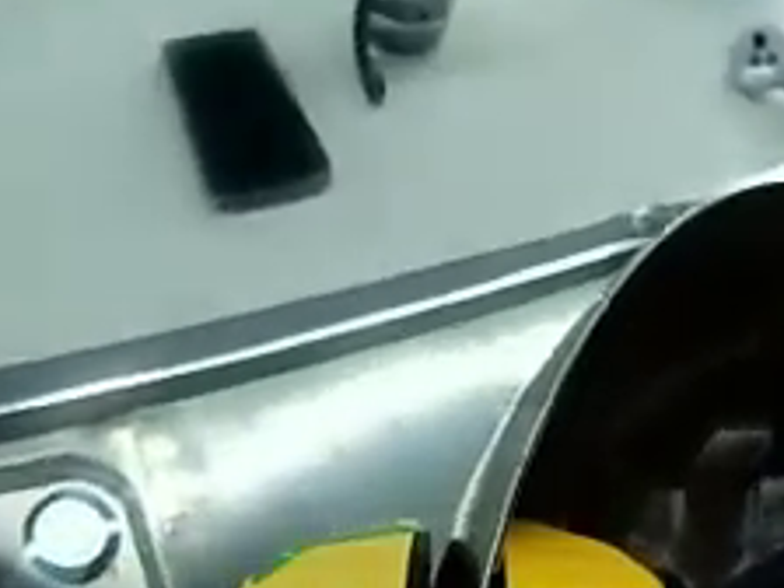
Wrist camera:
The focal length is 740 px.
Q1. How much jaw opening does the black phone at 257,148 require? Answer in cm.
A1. 7 cm.

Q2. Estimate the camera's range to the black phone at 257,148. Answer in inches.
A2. 18 in.

